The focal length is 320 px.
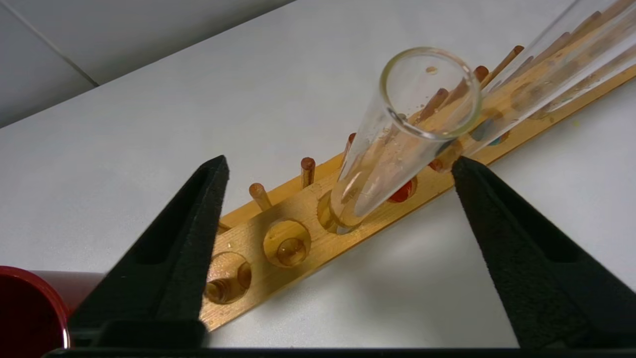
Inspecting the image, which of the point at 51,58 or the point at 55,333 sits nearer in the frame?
the point at 55,333

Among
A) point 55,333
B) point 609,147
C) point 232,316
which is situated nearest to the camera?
point 232,316

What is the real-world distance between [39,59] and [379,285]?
0.970 feet

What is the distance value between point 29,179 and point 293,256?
0.233m

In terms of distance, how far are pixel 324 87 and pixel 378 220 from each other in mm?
155

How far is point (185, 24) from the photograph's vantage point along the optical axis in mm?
268

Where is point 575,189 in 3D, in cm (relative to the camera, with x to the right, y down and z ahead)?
(20.2, 1.0, 24.6)

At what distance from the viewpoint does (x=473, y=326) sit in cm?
21.6

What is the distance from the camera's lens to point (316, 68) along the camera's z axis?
0.274 m

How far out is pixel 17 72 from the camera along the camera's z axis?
0.233m

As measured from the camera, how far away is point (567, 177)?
24.9 cm

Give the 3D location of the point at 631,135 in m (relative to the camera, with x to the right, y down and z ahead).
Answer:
(0.259, -0.033, 0.260)

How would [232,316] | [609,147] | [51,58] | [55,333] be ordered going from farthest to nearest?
1. [609,147]
2. [51,58]
3. [55,333]
4. [232,316]

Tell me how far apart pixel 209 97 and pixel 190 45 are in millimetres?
63

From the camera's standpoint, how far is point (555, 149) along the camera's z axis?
25.6 centimetres

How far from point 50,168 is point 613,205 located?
0.434m

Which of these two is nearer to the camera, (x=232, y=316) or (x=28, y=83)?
(x=232, y=316)

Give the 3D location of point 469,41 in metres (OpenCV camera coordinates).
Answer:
(0.138, -0.120, 0.284)

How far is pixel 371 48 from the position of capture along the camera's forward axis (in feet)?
0.921

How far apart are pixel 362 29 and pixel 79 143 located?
255 mm

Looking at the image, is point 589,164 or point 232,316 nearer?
point 232,316

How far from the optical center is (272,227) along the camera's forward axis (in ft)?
0.481

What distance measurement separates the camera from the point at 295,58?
10.88 inches
